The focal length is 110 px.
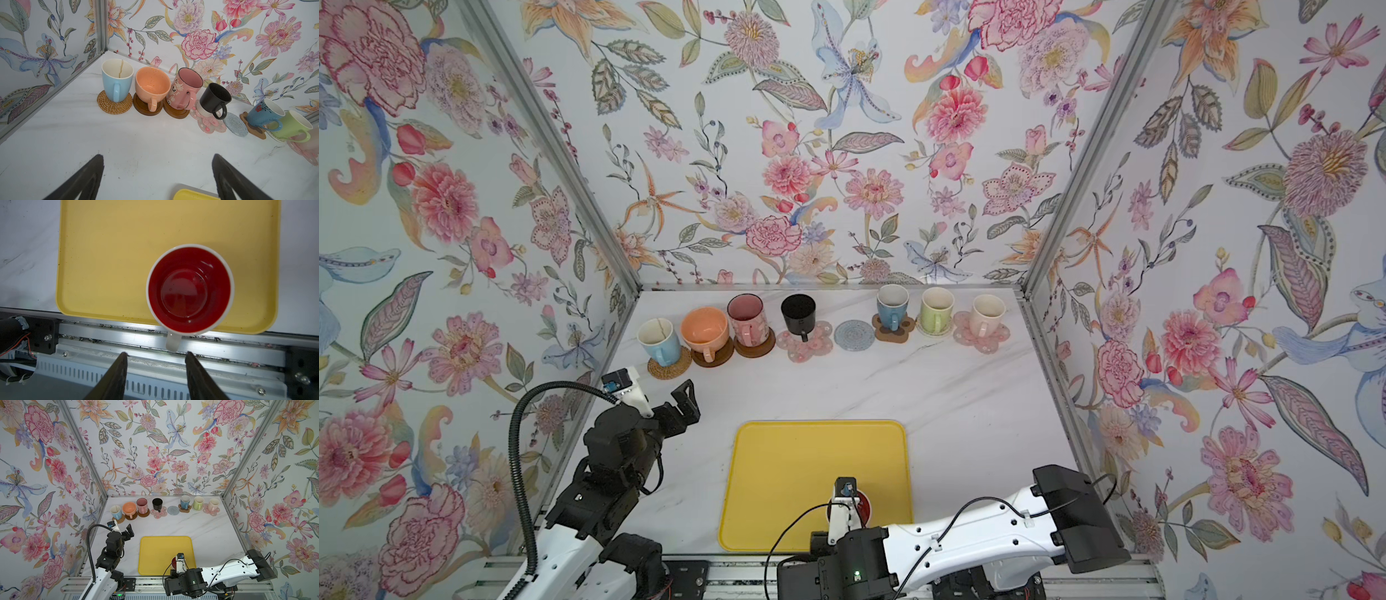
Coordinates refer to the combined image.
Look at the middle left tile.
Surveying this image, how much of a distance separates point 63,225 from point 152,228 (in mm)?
195

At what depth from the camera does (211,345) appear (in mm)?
182

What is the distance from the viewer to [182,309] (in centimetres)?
18.1

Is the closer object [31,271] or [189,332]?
[189,332]

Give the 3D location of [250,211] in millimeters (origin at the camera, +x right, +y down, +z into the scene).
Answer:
(146, -120, 171)

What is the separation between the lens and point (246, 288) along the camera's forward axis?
0.170 meters

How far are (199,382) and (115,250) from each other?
0.733 feet

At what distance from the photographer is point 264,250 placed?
6.53 inches

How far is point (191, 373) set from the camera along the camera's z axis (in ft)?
0.262

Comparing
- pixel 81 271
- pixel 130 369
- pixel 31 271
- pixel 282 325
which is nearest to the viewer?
pixel 282 325

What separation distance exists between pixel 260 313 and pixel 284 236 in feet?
0.366

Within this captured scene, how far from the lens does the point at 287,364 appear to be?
0.528 feet

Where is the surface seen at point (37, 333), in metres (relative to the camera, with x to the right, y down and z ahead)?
(-0.255, 0.080, 0.241)

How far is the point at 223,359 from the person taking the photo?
7.21 inches

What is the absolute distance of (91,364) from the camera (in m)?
0.225

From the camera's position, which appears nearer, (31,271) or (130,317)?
(130,317)

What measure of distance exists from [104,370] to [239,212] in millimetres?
350
